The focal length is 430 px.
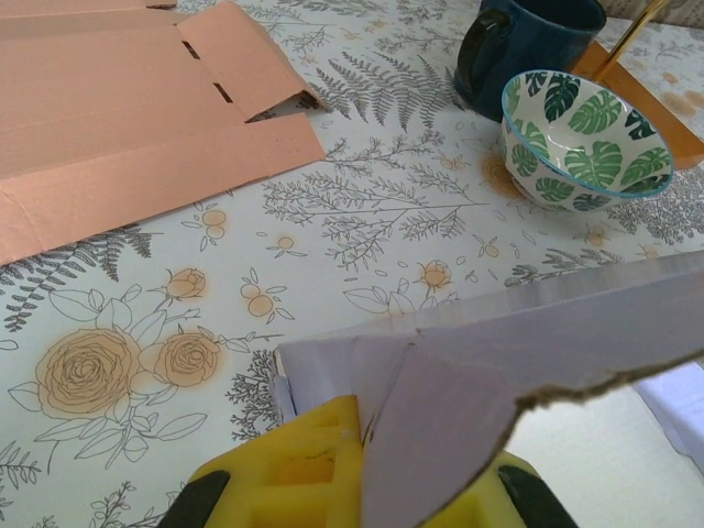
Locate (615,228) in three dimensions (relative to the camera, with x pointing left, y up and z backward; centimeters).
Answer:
(-19.6, 2.7, -32.0)

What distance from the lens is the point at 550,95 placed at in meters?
0.320

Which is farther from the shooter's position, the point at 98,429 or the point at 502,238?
the point at 502,238

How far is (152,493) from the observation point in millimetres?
168

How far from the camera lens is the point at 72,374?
0.604ft

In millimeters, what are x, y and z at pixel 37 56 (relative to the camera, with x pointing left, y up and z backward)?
(184, 120, -246)

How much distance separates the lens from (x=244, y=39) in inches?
11.46

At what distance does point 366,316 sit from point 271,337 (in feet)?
0.171

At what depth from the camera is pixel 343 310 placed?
231mm

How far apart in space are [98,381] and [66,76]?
178 mm

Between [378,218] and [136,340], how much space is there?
0.152 meters

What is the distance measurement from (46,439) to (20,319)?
57mm

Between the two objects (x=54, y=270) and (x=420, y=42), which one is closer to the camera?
(x=54, y=270)

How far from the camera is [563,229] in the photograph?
30.6 cm

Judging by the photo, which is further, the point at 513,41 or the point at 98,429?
the point at 513,41

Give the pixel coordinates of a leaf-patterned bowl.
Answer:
[583, 149]

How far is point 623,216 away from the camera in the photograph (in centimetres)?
33.0

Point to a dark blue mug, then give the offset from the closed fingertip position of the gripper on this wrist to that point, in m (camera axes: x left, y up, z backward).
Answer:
(529, 43), offset (-0.121, 0.191, -0.206)

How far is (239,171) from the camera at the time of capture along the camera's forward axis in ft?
0.846
